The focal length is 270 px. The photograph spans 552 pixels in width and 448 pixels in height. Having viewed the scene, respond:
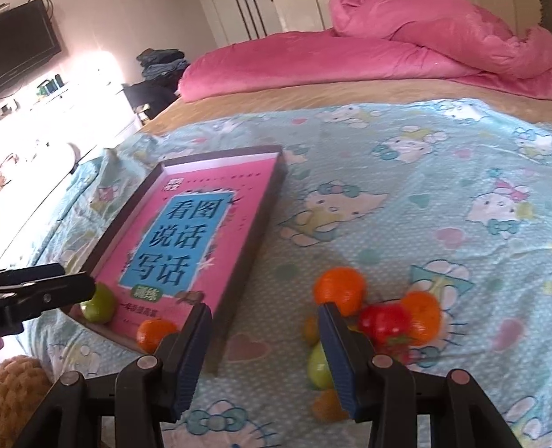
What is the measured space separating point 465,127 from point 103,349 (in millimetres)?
619

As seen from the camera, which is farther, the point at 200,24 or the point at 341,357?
the point at 200,24

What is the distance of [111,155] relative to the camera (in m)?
0.577

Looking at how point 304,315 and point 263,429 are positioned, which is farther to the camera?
point 304,315

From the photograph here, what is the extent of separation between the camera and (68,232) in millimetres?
415

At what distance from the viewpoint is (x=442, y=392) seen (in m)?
0.061

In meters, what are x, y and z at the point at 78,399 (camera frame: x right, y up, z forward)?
(-0.056, -0.049, 0.050)

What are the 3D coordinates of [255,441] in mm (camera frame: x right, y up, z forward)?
(-14, -158, 152)

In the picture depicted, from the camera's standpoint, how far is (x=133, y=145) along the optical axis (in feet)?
1.883

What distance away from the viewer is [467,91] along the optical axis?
48.4 centimetres

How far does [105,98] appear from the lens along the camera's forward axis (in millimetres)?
1231

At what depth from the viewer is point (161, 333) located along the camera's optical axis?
19.7 centimetres

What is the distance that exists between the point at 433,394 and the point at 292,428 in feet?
0.453

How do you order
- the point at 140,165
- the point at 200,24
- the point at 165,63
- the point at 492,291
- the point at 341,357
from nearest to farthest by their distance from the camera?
the point at 341,357 < the point at 492,291 < the point at 140,165 < the point at 165,63 < the point at 200,24

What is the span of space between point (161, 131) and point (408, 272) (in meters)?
0.701

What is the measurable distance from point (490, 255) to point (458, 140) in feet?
0.743

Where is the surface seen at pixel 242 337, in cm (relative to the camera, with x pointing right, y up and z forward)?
(-2.8, -9.8, 22.0)

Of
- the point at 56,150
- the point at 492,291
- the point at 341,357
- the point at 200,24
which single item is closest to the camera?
the point at 341,357

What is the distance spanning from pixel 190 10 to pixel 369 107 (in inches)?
121.00

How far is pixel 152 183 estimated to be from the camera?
0.421m

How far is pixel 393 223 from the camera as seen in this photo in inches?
10.61

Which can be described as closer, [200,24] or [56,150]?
[56,150]

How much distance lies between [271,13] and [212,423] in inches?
134.48
